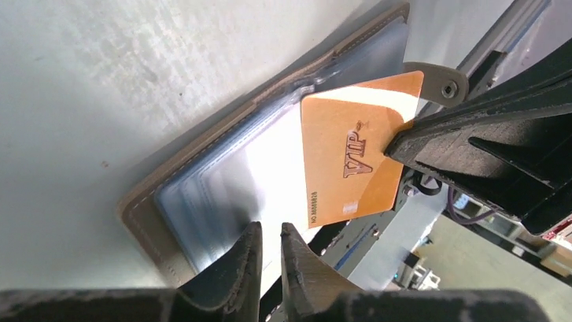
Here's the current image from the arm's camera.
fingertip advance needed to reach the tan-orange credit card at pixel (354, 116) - 36mm
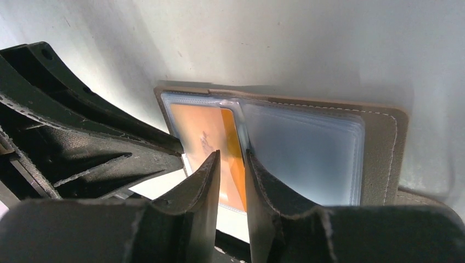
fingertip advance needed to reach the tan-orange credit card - 22mm
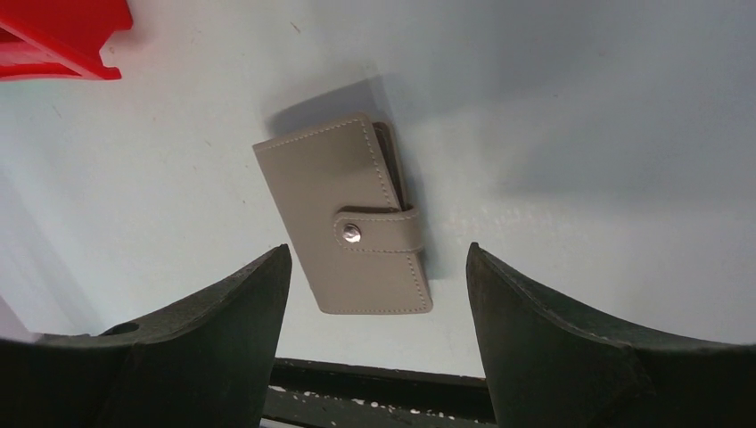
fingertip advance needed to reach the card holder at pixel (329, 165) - 50mm
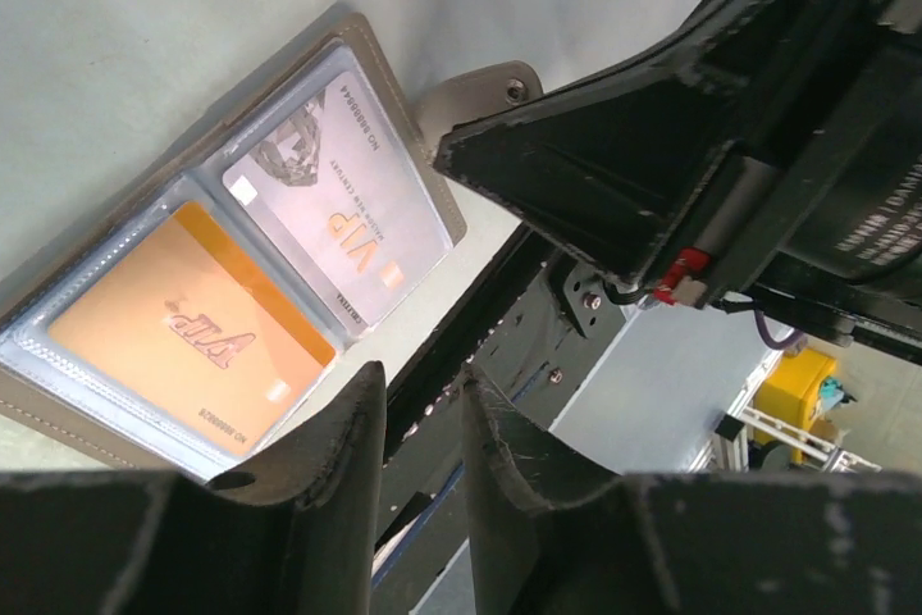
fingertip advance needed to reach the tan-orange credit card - 25mm
